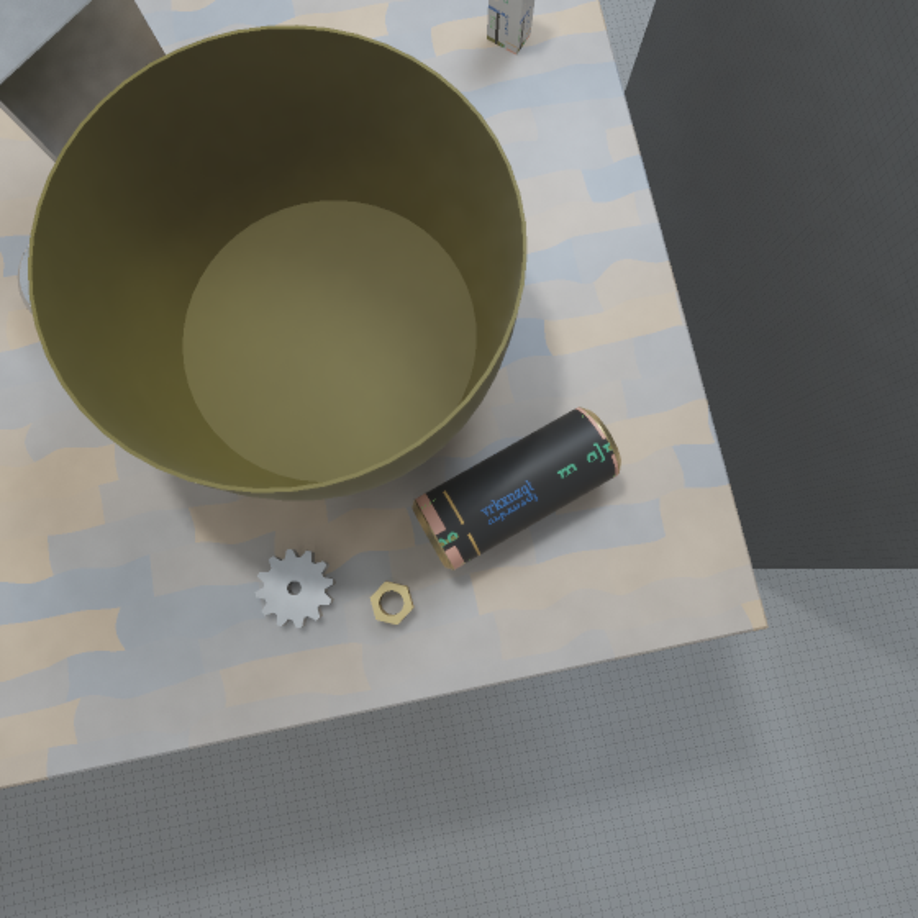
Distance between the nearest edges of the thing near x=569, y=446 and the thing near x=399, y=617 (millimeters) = 29
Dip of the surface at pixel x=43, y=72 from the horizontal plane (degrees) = 90
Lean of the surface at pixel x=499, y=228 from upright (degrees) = 5
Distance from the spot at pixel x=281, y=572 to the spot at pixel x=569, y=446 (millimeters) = 210
